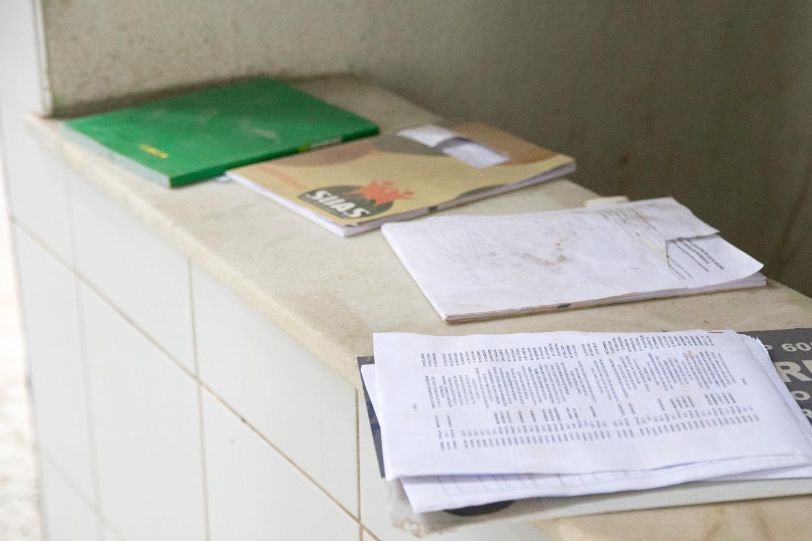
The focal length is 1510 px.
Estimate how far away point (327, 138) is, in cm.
139.2
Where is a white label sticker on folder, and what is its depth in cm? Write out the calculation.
Pixel: (455, 145)
Opposite edges: (398, 130), (507, 161)
Size in the image = √((507 − 398)² + (161 − 130)²) = 113 px
Physical size ≈ 10.6 cm
Depth = focal length × physical size ÷ size in the image = 1510 × 10.6 ÷ 113 = 141.6 cm
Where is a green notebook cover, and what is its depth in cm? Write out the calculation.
Pixel: (215, 130)
Opposite edges: (72, 137), (374, 125)
Size in the image = √((374 − 72)² + (137 − 125)²) = 302 px
Physical size ≈ 27.7 cm
Depth = focal length × physical size ÷ size in the image = 1510 × 27.7 ÷ 302 = 138.5 cm
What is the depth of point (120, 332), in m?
1.383
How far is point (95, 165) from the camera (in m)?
1.320
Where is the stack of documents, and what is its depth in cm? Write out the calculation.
Pixel: (582, 414)
Opposite edges: (374, 409), (811, 426)
Size in the image = √((811 − 374)² + (426 − 409)²) = 437 px
Physical size ≈ 28.9 cm
Depth = focal length × physical size ÷ size in the image = 1510 × 28.9 ÷ 437 = 99.9 cm
